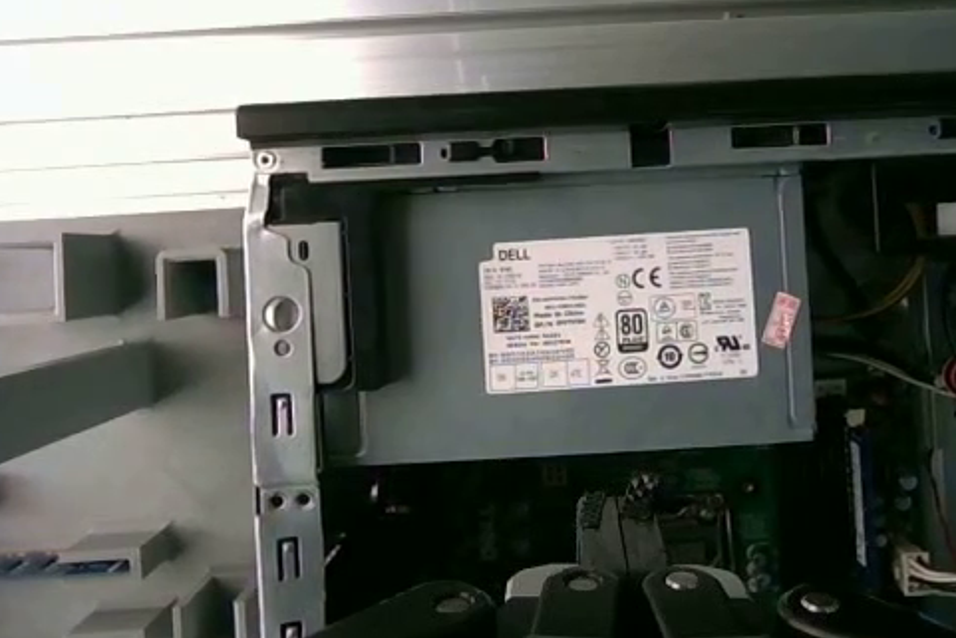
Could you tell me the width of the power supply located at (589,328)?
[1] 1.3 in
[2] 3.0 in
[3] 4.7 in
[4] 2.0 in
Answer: 2
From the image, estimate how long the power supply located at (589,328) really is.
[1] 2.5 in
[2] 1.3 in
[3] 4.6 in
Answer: 3
